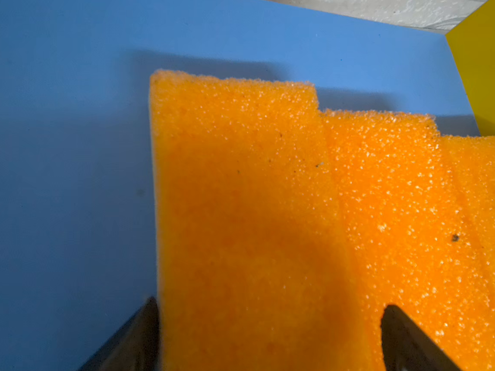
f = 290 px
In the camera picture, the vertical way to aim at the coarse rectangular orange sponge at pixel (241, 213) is up.
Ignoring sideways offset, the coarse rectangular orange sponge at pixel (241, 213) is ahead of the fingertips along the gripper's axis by 2.0cm.
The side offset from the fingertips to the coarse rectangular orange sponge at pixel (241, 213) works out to 0.8cm left.
